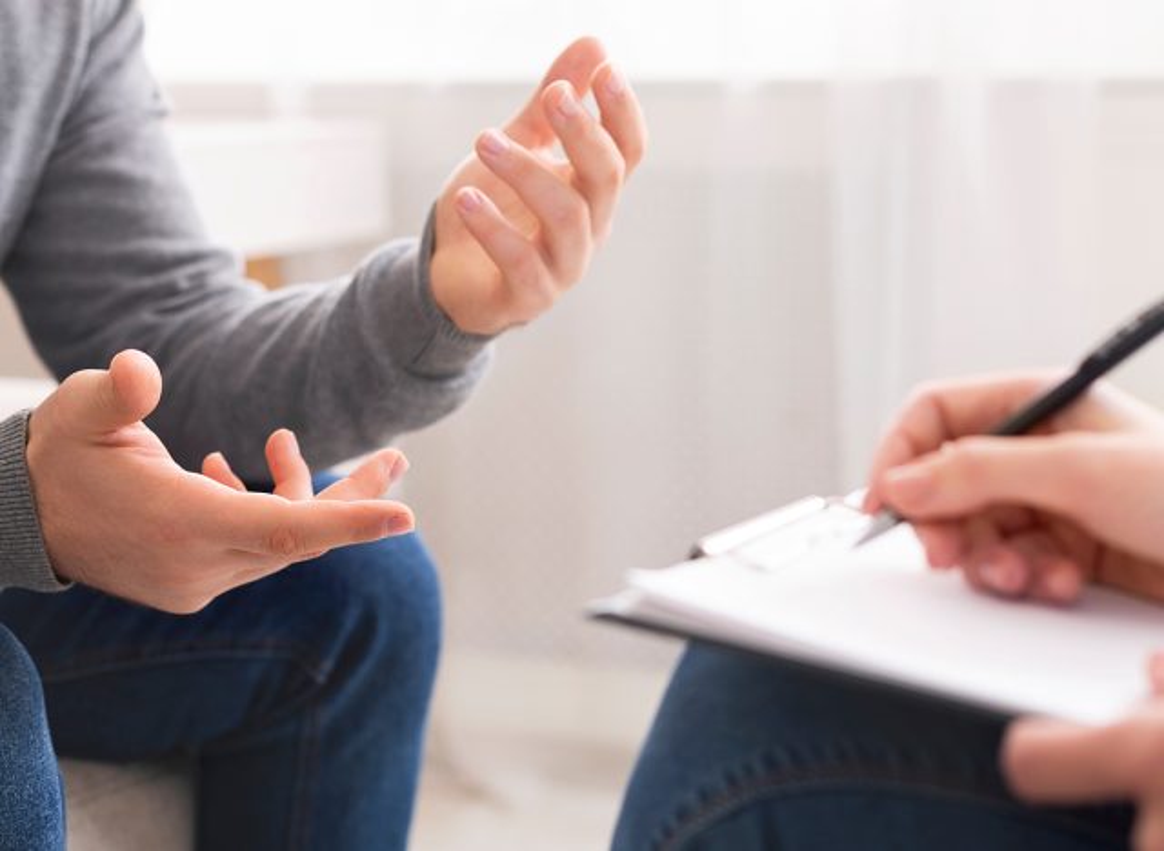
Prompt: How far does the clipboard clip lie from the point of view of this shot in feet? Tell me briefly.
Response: 4.3 feet or so.

